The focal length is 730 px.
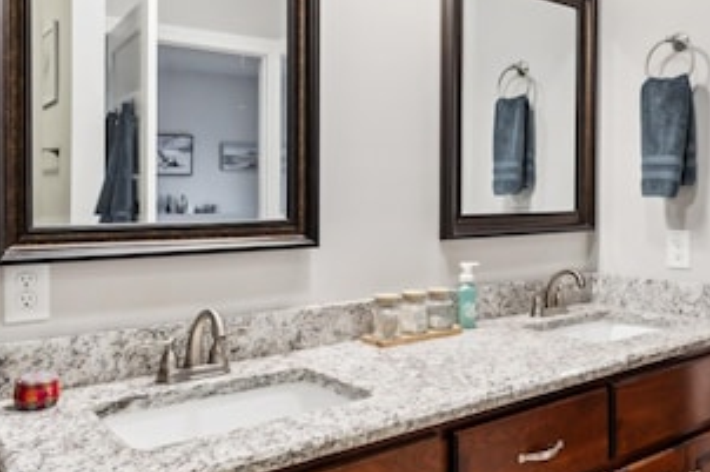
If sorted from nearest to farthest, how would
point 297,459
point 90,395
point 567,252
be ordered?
point 297,459 < point 90,395 < point 567,252

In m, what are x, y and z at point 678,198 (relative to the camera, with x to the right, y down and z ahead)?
(1.04, -0.12, 2.26)

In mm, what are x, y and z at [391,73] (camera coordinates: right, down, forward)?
(106, -450, 2015)

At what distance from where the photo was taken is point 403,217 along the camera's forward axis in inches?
80.9

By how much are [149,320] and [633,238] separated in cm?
160

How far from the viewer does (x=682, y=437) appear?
1.90 m

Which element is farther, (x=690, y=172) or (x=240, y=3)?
(x=690, y=172)

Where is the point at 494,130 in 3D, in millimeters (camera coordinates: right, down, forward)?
(444, -333, 2263)

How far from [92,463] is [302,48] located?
1090mm

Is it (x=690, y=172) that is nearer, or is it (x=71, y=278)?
(x=71, y=278)

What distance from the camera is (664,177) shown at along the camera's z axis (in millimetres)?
2168

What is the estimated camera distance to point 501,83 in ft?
7.45

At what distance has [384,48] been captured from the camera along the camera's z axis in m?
2.00

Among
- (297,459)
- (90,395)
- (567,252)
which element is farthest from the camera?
(567,252)

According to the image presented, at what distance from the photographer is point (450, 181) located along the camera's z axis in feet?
6.95

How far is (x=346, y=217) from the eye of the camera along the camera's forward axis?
76.7 inches

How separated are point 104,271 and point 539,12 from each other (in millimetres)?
1583

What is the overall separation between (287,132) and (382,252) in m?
0.43

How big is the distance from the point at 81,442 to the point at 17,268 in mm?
443

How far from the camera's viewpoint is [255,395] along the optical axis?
1.62 m

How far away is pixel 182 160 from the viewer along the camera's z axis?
1668 millimetres

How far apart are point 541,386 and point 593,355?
0.25 meters

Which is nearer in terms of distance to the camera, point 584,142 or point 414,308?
point 414,308
